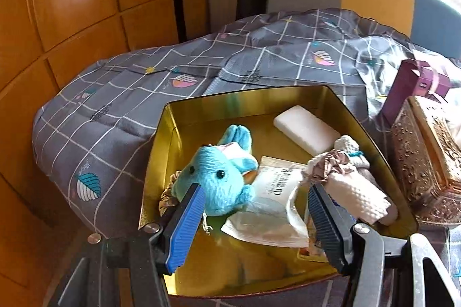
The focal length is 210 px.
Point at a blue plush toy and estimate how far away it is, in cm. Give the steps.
Pixel: (218, 167)
Edge pixels: (196, 152), (253, 194)
Apparent span = √((253 − 196)² + (194 − 152)²) = 71 px
Real span ≈ 7.4 cm
Distance = focal length × real span ÷ apparent span = 210 × 7.4 ÷ 71 = 21.9 cm
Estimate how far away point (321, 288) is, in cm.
16.6
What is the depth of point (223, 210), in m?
0.199
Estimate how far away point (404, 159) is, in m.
0.230
